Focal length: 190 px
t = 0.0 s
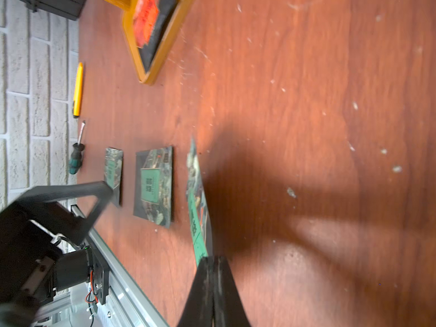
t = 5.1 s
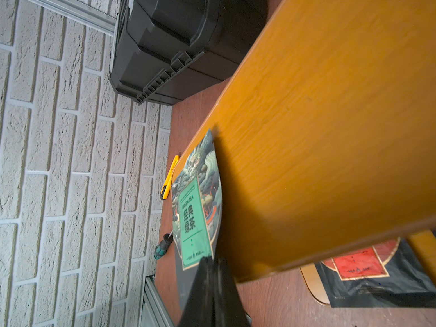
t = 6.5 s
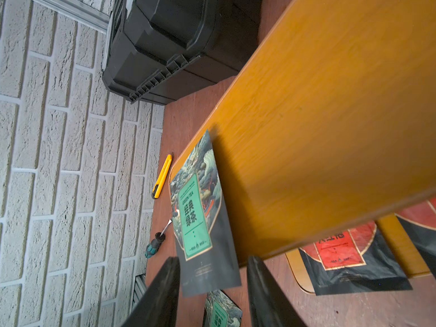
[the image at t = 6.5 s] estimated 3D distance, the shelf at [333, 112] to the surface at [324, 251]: 160 millimetres.
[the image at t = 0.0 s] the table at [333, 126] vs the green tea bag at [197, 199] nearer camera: The table.
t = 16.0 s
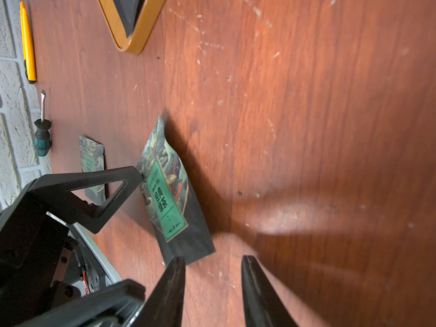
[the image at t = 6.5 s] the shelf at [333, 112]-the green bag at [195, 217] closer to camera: The shelf.
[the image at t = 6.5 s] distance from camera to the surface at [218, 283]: 102 millimetres.
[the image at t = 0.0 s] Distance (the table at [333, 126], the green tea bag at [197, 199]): 87 millimetres.
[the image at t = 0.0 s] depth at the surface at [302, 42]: 104 millimetres.
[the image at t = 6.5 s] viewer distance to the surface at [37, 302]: 498 millimetres.
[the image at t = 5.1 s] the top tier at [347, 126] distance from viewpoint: 63 millimetres.
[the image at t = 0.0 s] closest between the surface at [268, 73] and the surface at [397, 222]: The surface at [397, 222].
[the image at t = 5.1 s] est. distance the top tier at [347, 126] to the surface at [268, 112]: 34 millimetres.
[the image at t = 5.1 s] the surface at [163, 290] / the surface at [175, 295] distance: 88 millimetres.
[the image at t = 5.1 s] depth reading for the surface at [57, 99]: 500 millimetres.
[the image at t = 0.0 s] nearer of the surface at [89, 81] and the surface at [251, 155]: The surface at [251, 155].
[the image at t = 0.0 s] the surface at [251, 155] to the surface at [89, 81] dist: 493 millimetres.
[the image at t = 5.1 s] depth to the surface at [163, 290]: 539 millimetres.
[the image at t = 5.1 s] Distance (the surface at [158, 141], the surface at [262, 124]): 623 millimetres.
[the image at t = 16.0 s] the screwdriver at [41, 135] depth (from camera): 400 millimetres.
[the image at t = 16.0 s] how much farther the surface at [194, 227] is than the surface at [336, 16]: 54 millimetres.
